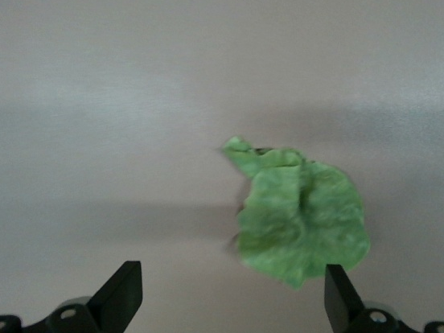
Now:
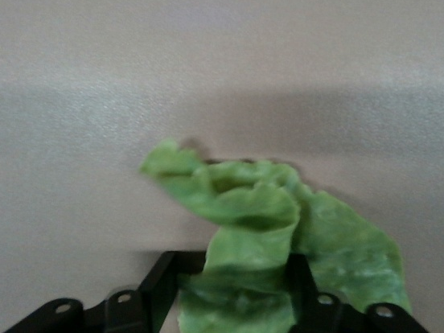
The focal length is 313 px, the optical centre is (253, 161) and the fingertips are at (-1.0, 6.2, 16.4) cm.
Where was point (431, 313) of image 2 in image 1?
[384, 245]
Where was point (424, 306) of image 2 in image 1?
[380, 241]
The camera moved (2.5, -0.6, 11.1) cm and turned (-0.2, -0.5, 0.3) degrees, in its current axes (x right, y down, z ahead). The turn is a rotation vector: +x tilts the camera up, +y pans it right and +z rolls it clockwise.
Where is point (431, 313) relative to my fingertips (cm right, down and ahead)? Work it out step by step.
Match in image 1: (384, 245)
Lens distortion: small
Corrected for the turn = (384, 245) rotated by (0.2, 0.5, -0.3) degrees = (388, 243)
Parallax in y = 243 - 313 = -70 px
Pixels from centre = 243 - 161 = 82 px
Depth = (focal length · move down - pixels from centre · move ahead) / parallax = (313 · (-0.6) - 82 · 11.1) / (-70) = (-187.8 - 910.2) / (-70) = -1098 / (-70) = 15.7 cm
Right of the camera ≈ 9.1 cm
Down from the camera ≈ 7.7 cm
From the fingertips = (right, down, depth) - fingertips = (9.1, 7.7, 15.7) - (-1.0, 6.2, 16.4) = (10.1, 1.5, -0.7) cm
Would closing now pinch that exact spot? no
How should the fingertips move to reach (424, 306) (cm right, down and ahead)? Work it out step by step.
Match in image 1: (380, 241)
Lens distortion: small
Corrected for the turn = (380, 241) rotated by (0.2, 0.5, -0.3) degrees = (383, 239)
Parallax in y = 239 - 306 = -67 px
Pixels from centre = 239 - 161 = 78 px
Depth = (focal length · move down - pixels from centre · move ahead) / parallax = (313 · (-0.6) - 78 · 11.1) / (-67) = (-187.8 - 865.8) / (-67) = -1053.6 / (-67) = 15.7 cm
Right of the camera ≈ 8.7 cm
Down from the camera ≈ 7.4 cm
From the fingertips = (right, down, depth) - fingertips = (8.7, 7.4, 15.7) - (-1.0, 6.2, 16.4) = (9.7, 1.2, -0.7) cm
Would closing now pinch that exact spot? no
